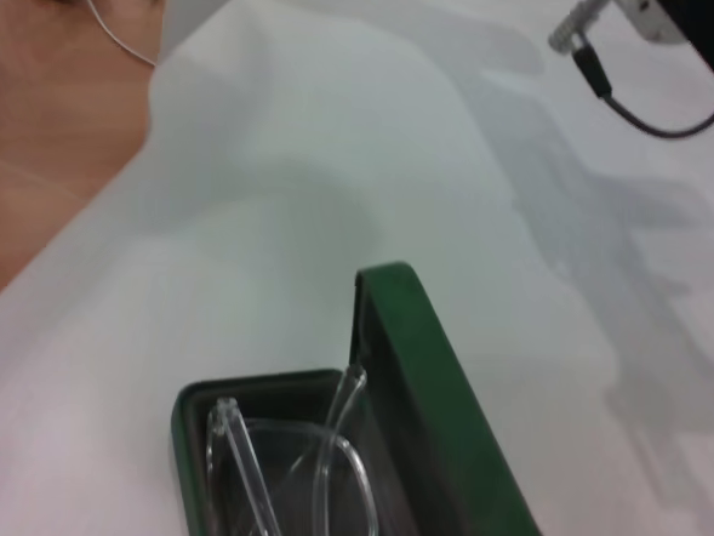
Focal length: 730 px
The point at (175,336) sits 0.286 metres from the camera.
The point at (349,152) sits 0.397 metres from the camera.
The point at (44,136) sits 1.348 metres from the camera.
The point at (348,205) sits 0.369 metres from the camera.
